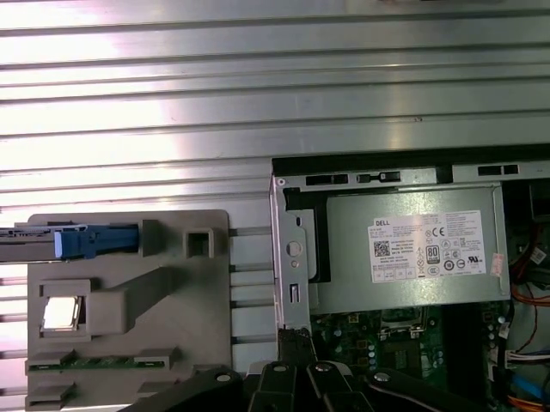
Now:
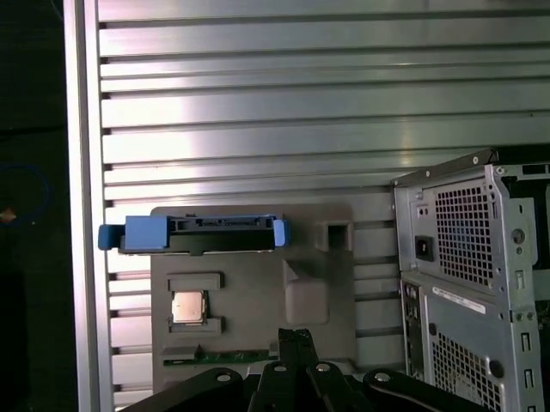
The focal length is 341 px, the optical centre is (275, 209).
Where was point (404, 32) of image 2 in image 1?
[285, 36]
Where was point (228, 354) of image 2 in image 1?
[99, 359]
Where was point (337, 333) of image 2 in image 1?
[211, 340]
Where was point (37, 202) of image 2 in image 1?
hidden
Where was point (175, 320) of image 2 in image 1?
[46, 326]
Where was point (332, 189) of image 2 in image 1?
[209, 195]
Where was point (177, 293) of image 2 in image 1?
[51, 299]
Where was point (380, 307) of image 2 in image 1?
[257, 314]
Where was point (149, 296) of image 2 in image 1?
[26, 302]
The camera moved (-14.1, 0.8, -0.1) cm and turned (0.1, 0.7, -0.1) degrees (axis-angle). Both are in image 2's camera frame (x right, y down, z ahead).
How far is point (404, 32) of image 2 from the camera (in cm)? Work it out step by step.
Same point in image 1: (285, 36)
Lens distortion: small
Corrected for the turn = (285, 36) rotated by (-0.1, -0.7, 0.1) degrees = (281, 37)
Shift in x = 281 - 404 = -123 px
Pixels from centre = 281 - 275 = 6 px
Depth = (focal length * move right - pixels from centre * move ahead) / shift = (341 * (-14.1) - 6 * (-0.1)) / (-123) = (-4808.1 - (-0.6)) / (-123) = -4807.5 / (-123) = 39.1 cm
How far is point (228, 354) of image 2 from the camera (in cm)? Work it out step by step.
Same point in image 1: (99, 359)
Lens distortion: small
Corrected for the turn = (99, 359) rotated by (-0.1, -0.7, 0.1) degrees = (93, 360)
Shift in x = 93 - 228 = -135 px
Pixels from centre = 93 - 275 = -182 px
Depth = (focal length * move right - pixels from centre * move ahead) / shift = (341 * (-14.1) - (-182) * (-0.1)) / (-135) = (-4808.1 - 18.2) / (-135) = -4826.3 / (-135) = 35.8 cm
